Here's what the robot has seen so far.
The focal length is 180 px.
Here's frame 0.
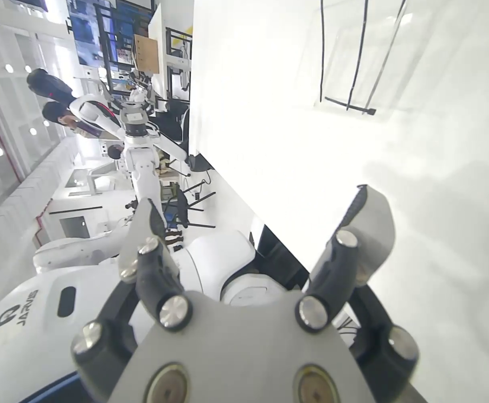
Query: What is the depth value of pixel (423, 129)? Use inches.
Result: 5 in.
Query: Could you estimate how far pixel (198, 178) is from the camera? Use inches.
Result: 118 in.
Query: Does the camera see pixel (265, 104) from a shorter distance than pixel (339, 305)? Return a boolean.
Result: False
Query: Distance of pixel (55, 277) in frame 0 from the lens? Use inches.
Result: 18 in.
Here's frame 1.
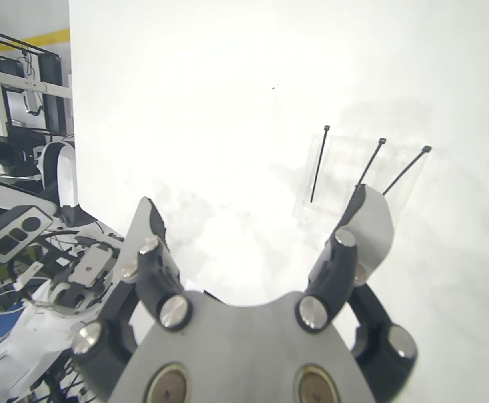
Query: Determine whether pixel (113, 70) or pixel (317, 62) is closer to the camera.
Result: Pixel (317, 62).
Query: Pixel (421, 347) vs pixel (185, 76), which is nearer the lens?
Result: Pixel (421, 347).
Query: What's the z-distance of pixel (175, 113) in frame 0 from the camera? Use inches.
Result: 80 in.
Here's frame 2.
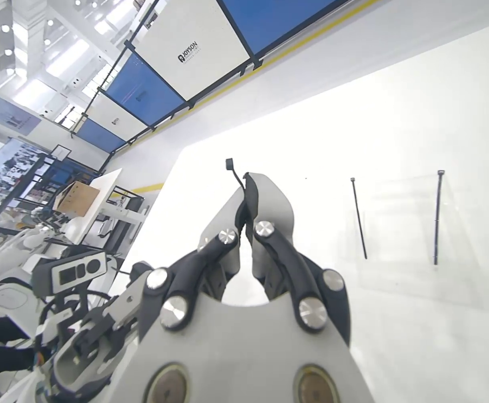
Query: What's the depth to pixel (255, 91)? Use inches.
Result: 74 in.
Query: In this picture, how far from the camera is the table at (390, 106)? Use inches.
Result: 10 in.
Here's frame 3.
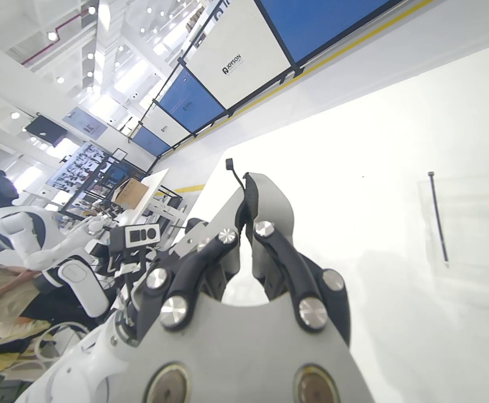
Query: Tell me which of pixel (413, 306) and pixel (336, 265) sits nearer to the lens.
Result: Pixel (413, 306).
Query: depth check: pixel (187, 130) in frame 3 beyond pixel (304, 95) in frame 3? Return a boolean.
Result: True
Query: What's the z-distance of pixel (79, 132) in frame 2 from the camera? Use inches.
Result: 156 in.
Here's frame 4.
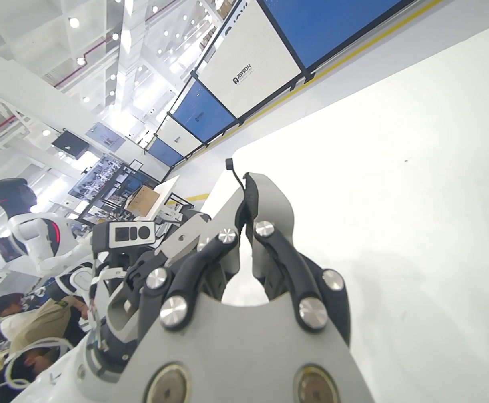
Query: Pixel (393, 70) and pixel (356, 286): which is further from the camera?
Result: Pixel (393, 70).
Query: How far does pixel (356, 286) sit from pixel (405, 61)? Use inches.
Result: 71 in.
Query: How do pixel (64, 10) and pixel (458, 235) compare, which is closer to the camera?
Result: Pixel (458, 235).
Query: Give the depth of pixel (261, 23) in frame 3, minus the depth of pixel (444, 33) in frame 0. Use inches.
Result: 63 in.
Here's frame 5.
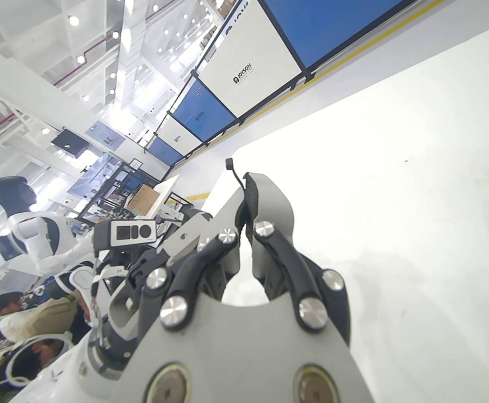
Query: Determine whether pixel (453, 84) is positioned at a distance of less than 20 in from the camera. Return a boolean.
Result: True
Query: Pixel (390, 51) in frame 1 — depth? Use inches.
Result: 6 in.
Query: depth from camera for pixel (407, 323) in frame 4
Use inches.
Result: 6 in.
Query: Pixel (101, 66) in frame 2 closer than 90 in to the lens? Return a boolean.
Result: False
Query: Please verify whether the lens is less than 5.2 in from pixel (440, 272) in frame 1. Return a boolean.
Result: False
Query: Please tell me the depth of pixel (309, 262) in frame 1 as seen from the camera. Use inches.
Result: 10 in.
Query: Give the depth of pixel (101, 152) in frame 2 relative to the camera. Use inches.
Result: 173 in.
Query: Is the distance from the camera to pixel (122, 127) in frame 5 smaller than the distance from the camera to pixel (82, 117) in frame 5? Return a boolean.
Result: False
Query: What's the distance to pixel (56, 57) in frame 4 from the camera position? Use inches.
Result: 131 in.
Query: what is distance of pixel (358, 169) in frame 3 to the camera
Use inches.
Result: 12 in.
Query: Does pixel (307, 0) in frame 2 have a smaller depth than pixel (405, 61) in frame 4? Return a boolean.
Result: False
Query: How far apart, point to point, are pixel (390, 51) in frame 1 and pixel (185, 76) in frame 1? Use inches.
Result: 11 in.
